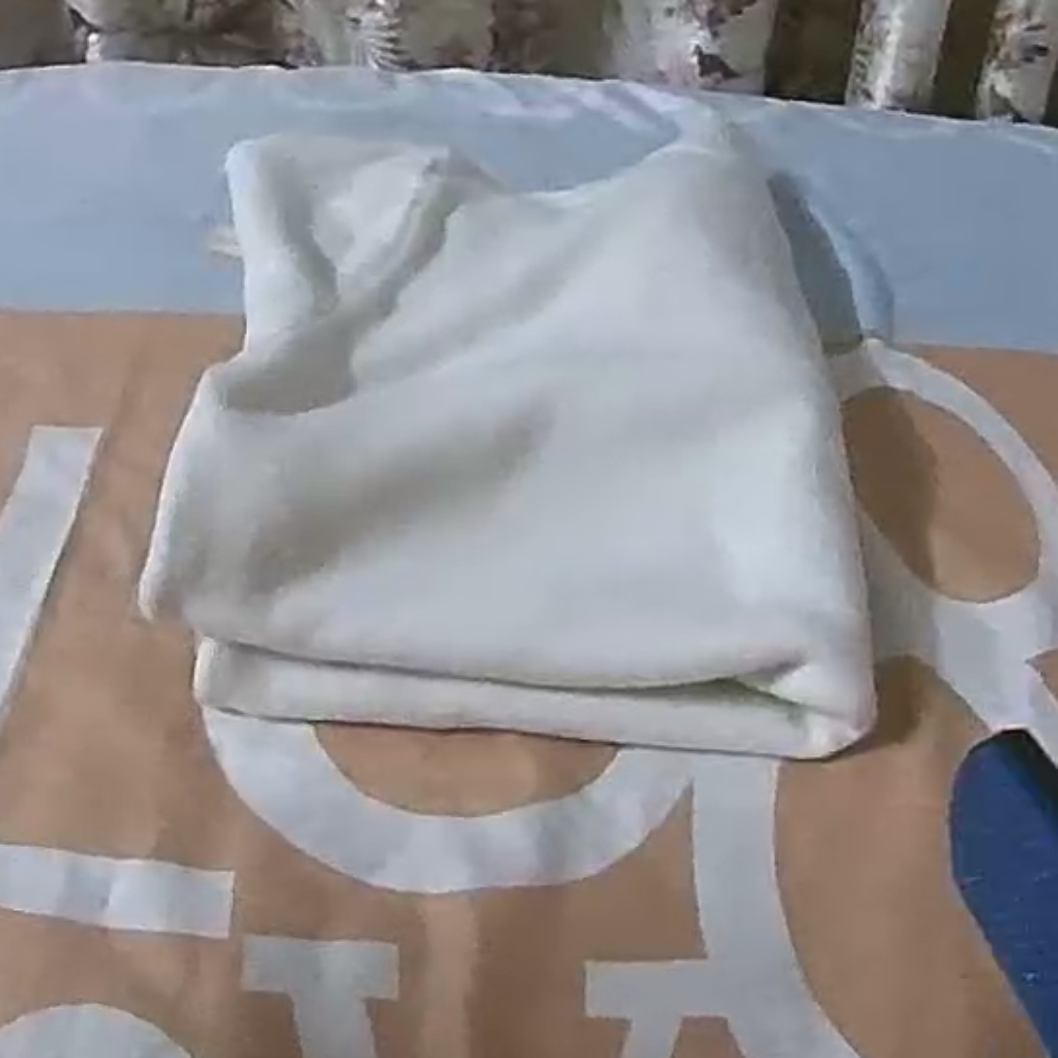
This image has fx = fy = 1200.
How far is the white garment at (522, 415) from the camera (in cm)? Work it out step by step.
True size ~ 18.4 cm
Opposite edges: (196, 391), (843, 440)
Size in the image = sqrt((843 - 196)**2 + (440 - 391)**2) = 649 px
Depth = focal length * true size / size in the image = 1200 * 18.4 / 649 = 34.0 cm
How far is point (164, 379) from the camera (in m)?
0.427
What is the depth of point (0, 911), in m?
0.257
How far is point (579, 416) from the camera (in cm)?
34.1
